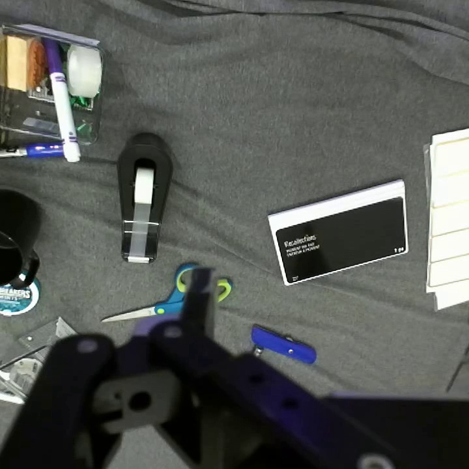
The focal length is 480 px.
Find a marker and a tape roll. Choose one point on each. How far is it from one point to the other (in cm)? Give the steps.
Marker: at (53, 56), depth ≈ 49.5 cm
Tape roll: at (82, 56), depth ≈ 47.8 cm
Difference across the image ≈ 3.7 cm
Depth difference = 49.5 - 47.8 = 1.7 cm
Total distance = √(difference across the image² + depth difference²) = √(3.7² + 1.7²) = 4.1 cm
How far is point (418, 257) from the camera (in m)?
0.749
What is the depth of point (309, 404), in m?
0.085
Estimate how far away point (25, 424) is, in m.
0.085
